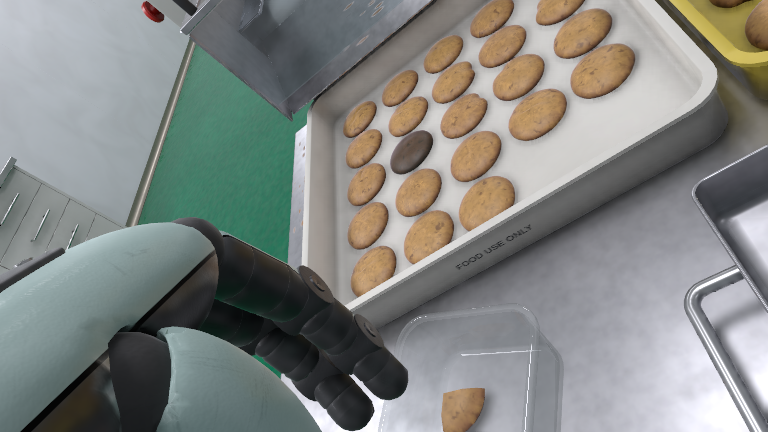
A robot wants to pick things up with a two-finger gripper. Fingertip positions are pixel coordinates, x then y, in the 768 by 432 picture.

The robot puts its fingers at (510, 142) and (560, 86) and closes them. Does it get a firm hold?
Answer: Yes

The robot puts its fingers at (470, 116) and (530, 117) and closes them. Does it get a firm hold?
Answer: No

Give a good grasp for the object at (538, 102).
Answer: [[507, 118], [571, 115]]

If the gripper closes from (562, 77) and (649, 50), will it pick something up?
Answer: Yes

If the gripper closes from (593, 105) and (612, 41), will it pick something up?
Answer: Yes

